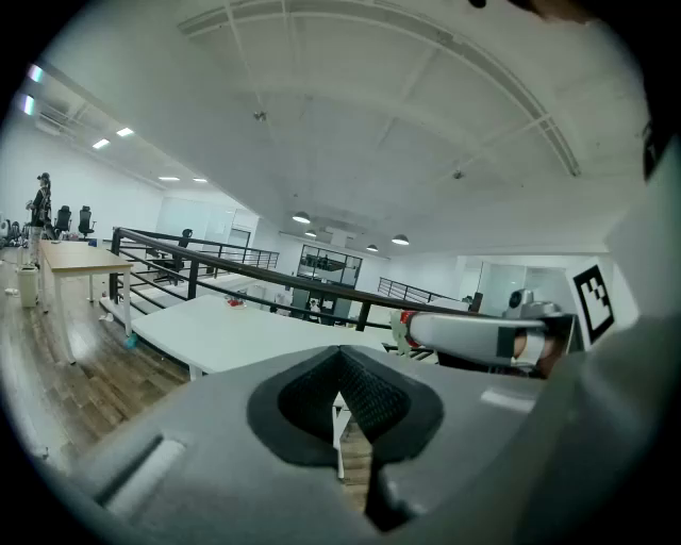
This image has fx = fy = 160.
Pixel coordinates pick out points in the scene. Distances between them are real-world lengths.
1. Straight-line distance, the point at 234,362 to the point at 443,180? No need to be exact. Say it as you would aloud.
Fifteen feet.
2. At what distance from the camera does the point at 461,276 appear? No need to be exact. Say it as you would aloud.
Fourteen feet.
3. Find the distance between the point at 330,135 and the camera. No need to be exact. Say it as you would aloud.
Nine feet.
